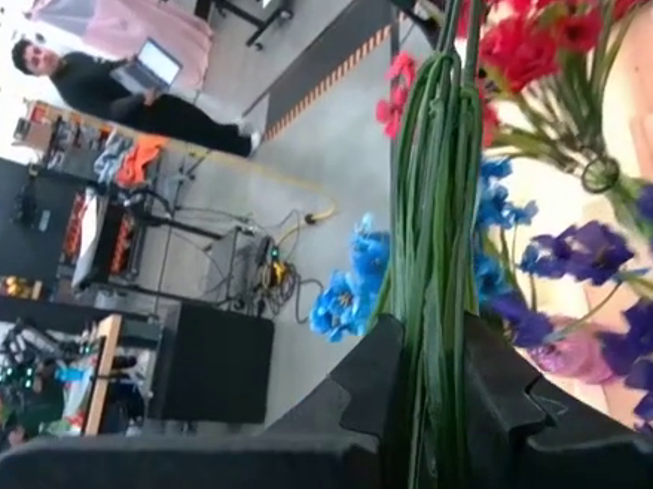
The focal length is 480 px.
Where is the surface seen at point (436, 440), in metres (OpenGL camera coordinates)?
(0.019, -0.034, -0.081)

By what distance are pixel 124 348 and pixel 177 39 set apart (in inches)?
144.20

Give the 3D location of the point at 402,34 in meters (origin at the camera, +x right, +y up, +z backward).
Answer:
(0.408, 1.116, -2.544)

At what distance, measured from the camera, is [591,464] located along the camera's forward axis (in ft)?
0.14

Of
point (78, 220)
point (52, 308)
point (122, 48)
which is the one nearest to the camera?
point (78, 220)

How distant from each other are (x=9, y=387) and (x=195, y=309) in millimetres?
1195

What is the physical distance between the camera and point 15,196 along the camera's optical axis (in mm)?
2773

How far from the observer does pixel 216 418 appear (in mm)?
2533

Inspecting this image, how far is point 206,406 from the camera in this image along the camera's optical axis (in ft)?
8.26

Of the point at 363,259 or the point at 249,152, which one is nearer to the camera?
the point at 363,259

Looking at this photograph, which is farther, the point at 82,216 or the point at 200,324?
the point at 82,216

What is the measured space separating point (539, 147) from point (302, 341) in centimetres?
233.2

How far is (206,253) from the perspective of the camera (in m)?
3.78

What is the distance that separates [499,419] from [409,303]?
0.03 m

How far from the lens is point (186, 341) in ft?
8.40

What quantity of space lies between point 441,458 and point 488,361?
0.75 inches

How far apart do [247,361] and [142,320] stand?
2.226ft

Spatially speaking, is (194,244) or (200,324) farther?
(194,244)

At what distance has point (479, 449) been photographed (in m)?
0.07

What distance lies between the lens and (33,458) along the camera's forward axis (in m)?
0.04

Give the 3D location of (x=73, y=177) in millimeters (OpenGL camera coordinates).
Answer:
(-1443, 384, -2925)

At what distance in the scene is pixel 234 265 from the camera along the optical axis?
11.110ft

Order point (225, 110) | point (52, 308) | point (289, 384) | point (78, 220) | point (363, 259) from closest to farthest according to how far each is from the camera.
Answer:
1. point (363, 259)
2. point (289, 384)
3. point (78, 220)
4. point (52, 308)
5. point (225, 110)
